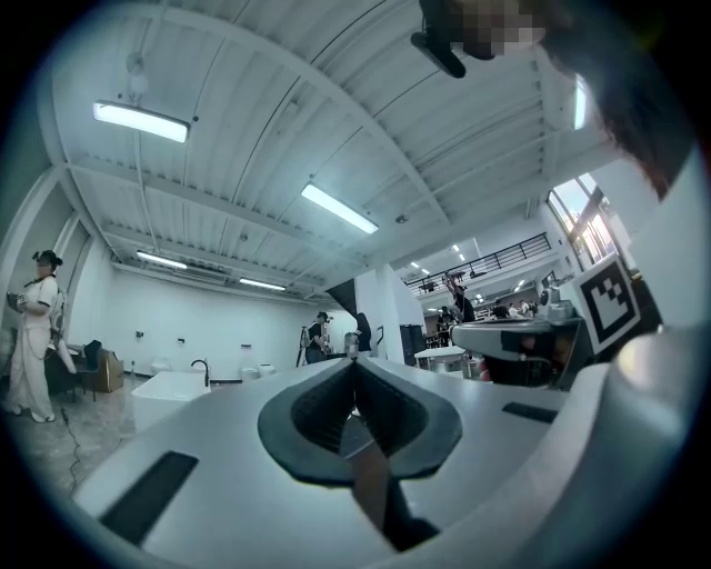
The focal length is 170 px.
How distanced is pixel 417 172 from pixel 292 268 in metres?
3.340

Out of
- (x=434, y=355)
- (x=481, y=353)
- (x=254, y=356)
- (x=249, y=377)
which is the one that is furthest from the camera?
(x=254, y=356)

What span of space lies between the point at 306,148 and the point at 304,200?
747 millimetres

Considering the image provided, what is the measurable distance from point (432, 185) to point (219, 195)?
284.2cm

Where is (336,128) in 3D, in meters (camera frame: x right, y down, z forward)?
(-0.165, -1.433, 1.257)

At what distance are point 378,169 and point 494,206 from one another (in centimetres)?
203.1

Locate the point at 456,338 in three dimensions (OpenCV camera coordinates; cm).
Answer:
(10.1, 5.8, 14.5)

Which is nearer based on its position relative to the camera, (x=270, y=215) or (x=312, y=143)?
(x=312, y=143)

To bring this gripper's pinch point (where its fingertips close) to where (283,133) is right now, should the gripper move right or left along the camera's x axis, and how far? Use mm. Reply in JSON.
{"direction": "left", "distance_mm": 673}

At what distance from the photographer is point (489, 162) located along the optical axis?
1.495 metres

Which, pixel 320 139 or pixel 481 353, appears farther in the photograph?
pixel 320 139

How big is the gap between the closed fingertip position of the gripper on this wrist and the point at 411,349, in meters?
3.834

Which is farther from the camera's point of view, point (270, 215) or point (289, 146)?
point (270, 215)

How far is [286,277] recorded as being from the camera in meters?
4.058

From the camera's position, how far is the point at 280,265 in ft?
12.235

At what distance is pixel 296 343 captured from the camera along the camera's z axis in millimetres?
5045

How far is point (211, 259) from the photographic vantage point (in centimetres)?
282.1

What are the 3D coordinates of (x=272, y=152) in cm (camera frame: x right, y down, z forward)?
(-84.0, -132.2, 139.3)

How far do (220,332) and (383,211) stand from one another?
478.3 cm

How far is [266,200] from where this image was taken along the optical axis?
1.982m

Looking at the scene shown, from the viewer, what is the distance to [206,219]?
2.029 m

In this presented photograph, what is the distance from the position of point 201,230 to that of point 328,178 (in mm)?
2363

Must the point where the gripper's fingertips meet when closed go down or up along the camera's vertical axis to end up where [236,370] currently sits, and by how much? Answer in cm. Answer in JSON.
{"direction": "down", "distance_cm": 237.9}

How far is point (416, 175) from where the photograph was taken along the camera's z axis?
1.610 meters

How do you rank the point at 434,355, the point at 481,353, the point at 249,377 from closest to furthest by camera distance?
the point at 481,353, the point at 434,355, the point at 249,377

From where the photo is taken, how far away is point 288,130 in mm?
1206

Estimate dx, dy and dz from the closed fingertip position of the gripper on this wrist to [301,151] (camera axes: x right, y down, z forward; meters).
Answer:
(-0.544, -1.379, 1.332)
